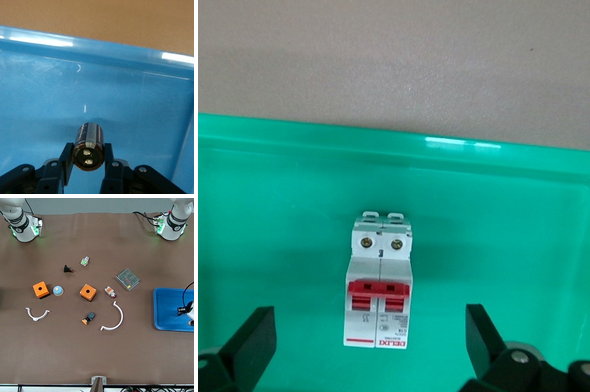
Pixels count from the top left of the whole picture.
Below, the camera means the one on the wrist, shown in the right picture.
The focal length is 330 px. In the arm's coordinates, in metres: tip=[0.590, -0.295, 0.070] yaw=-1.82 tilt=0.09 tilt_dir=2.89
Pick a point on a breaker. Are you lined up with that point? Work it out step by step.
Breaker: at (379, 285)
Going straight down, the gripper lands at: (371, 301)
Gap right in the image ≈ 0.005 m
Gap up in the image ≈ 0.010 m
Image right, in the arm's axes = (cos(yaw), sin(yaw)) = (cos(-1.82), sin(-1.82)) = (-0.247, -0.969)
Image up, in the arm's axes = (-sin(yaw), cos(yaw)) = (0.969, -0.247)
Move = gap right × image right + gap up × image up = 0.005 × (-0.247, -0.969) + 0.010 × (0.969, -0.247) = (0.008, -0.007) m
Target = tip + move = (0.590, -0.295) + (0.008, -0.007) = (0.598, -0.302) m
Length of the move = √(0.008² + (-0.007)²) = 0.011 m
Lined up (within 0.02 m)? 0.011 < 0.02, so yes
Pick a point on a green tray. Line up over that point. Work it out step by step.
Green tray: at (540, 242)
Going straight down, the gripper lands at: (371, 301)
Gap right in the image ≈ 0.120 m
Gap up in the image ≈ 0.008 m
Image right, in the arm's axes = (cos(yaw), sin(yaw)) = (cos(-1.82), sin(-1.82)) = (-0.247, -0.969)
Image up, in the arm's axes = (-sin(yaw), cos(yaw)) = (0.969, -0.247)
Move = gap right × image right + gap up × image up = 0.120 × (-0.247, -0.969) + 0.008 × (0.969, -0.247) = (-0.022, -0.118) m
Target = tip + move = (0.590, -0.295) + (-0.022, -0.118) = (0.568, -0.413) m
Length of the move = √((-0.022)² + (-0.118)²) = 0.120 m
Lined up already (within 0.02 m)? 0.120 ≥ 0.02, so no
